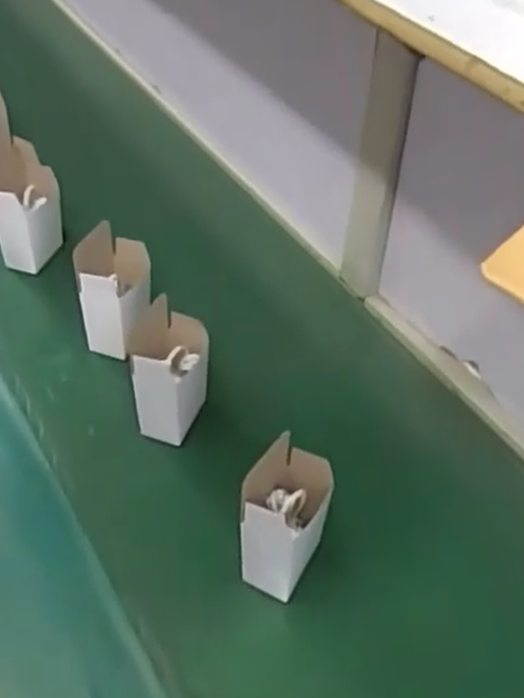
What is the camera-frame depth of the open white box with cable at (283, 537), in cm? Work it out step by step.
Edges: (314, 453), (246, 583)
Real size across the line of sight ≈ 11.9 cm
Apparent size = √((314 − 246)² + (583 − 453)²) = 147 px
Focal length ≈ 790 px
Distance from the camera = focal length × real size / apparent size = 790 × 11.9 / 147 = 64.0 cm
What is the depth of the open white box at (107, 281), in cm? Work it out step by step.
Edges: (103, 220), (125, 359)
Real size across the line of sight ≈ 14.9 cm
Apparent size = √((125 − 103)² + (359 − 220)²) = 141 px
Distance from the camera = focal length × real size / apparent size = 790 × 14.9 / 141 = 83.5 cm
